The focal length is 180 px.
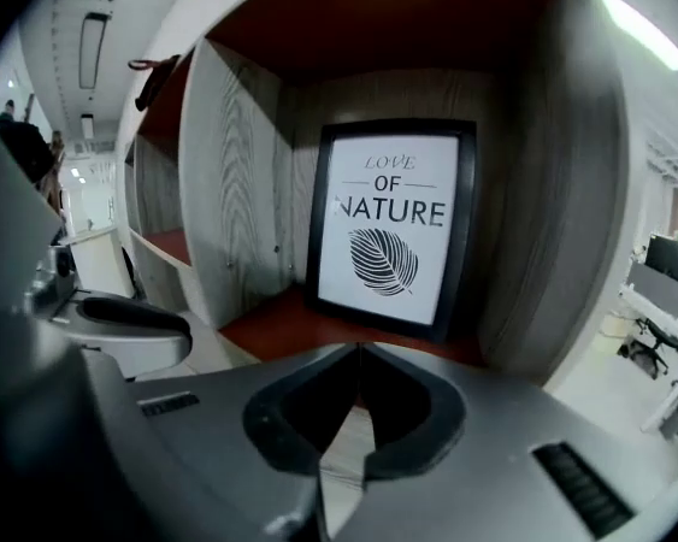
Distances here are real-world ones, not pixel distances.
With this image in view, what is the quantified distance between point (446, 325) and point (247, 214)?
224mm

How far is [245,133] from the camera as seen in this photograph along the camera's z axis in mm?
142

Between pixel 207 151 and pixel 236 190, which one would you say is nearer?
pixel 207 151

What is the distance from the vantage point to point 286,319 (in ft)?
0.63

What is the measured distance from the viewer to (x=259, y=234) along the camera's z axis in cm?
19.7

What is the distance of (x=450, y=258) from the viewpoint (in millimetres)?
139

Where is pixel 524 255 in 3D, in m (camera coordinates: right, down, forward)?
(0.128, -0.008, 0.090)

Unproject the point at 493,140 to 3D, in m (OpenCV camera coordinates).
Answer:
(0.140, -0.119, 0.108)

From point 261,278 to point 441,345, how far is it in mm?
207

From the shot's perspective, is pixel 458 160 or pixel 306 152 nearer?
pixel 458 160

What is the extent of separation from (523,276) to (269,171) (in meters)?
0.26

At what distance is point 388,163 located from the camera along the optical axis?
0.15 metres

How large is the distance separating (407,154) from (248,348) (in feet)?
0.75

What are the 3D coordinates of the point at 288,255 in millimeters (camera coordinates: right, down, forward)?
(-70, -20, 247)

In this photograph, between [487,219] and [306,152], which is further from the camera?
[306,152]

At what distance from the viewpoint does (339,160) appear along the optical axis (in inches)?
6.69

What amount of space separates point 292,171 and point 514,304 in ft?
0.88

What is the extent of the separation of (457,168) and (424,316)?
0.450 feet

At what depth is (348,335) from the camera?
0.17 m

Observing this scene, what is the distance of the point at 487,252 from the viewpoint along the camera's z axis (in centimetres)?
14.5

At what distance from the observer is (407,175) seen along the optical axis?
0.14m
